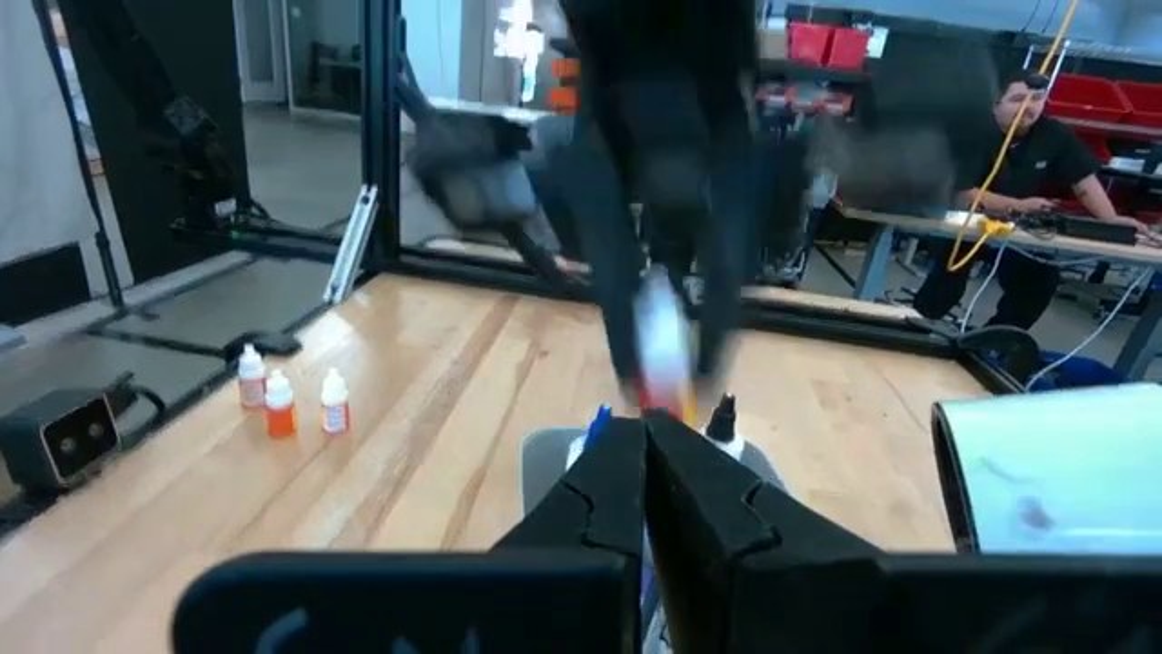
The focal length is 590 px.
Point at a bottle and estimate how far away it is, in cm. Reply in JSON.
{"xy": [336, 409], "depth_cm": 42.6}
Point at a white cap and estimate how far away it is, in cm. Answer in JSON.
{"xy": [280, 393], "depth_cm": 41.0}
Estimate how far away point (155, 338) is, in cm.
217.5
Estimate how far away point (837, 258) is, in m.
3.400
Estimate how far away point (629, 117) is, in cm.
19.0
